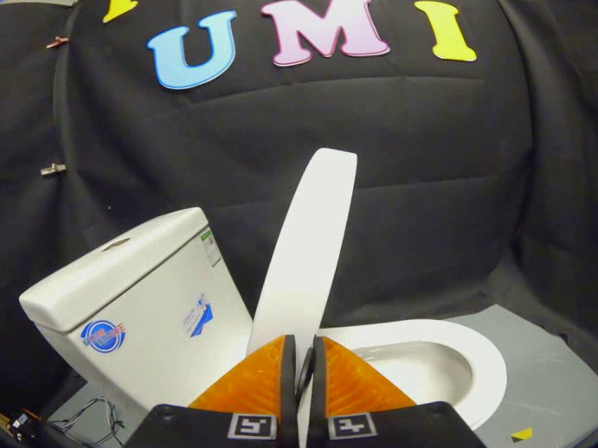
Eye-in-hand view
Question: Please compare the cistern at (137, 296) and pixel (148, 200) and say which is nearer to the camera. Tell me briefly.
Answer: The cistern at (137, 296) is closer.

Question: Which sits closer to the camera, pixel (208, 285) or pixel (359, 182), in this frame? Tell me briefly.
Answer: Closer: pixel (208, 285)

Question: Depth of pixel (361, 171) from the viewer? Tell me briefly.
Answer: I'd say 0.744 meters.

